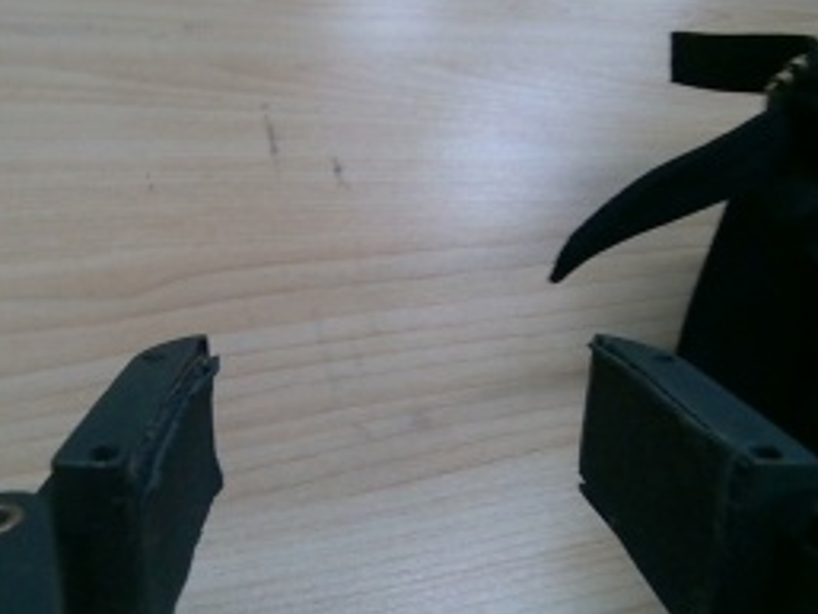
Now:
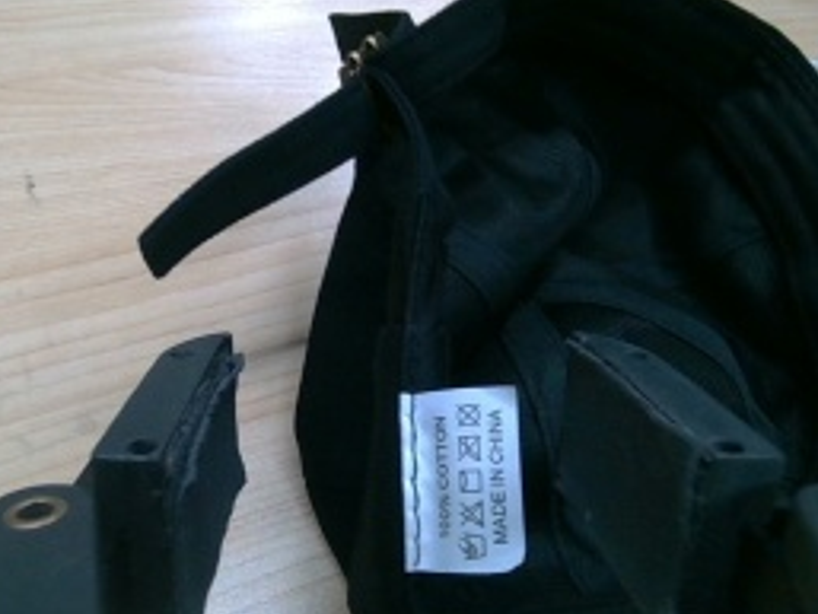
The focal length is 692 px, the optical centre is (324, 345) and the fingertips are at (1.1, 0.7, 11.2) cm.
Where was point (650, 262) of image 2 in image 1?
out of view
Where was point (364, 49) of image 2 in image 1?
[790, 71]
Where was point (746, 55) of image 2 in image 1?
out of view
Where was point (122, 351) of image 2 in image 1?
[447, 350]
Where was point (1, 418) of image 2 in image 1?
[338, 401]
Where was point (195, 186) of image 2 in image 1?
[609, 202]
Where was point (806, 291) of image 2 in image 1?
out of view
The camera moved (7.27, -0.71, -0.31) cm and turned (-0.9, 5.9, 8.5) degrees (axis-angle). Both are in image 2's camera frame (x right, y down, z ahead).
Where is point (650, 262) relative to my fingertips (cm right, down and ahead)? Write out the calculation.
Same point in image 1: out of view, so can't triangulate
Estimated depth ≈ 22.0 cm
Right of the camera = (x - centre x) * depth / focal length = (650 - 324) * 22.0 / 692 = 10.4 cm
Down from the camera = (y - centre y) * depth / focal length = (262 - 345) * 22.0 / 692 = -2.6 cm
Offset = (right, down, depth) - fingertips = (10.4, -2.6, 22.0) - (1.1, 0.7, 11.2) = (9.3, -3.3, 10.8) cm
Would the fingertips close on that exact spot? no
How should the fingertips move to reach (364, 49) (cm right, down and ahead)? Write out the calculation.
Same point in image 1: (790, 71)
Lens distortion: small
Without the rotation = (790, 71) rotated by (0.9, -5.9, -8.5) degrees = (653, 17)
Disparity in x = 653 - 364 = 289 px
Pixels from centre = 653 - 324 = 329 px
Depth = (focal length * move right - pixels from centre * move ahead) / disparity = (692 * 7.27 - 329 * (-0.31)) / 289 = (5030.84 - (-101.99)) / 289 = 5132.83 / 289 = 17.8 cm
Right of the camera = (x - centre x) * depth / focal length = (364 - 324) * 17.8 / 692 = 1.0 cm
Down from the camera = (y - centre y) * depth / focal length = (49 - 345) * 17.8 / 692 = -7.6 cm
Offset = (right, down, depth) - fingertips = (1.0, -7.6, 17.8) - (1.1, 0.7, 11.2) = (-0.1, -8.3, 6.6) cm
Would the fingertips close on that exact spot? no
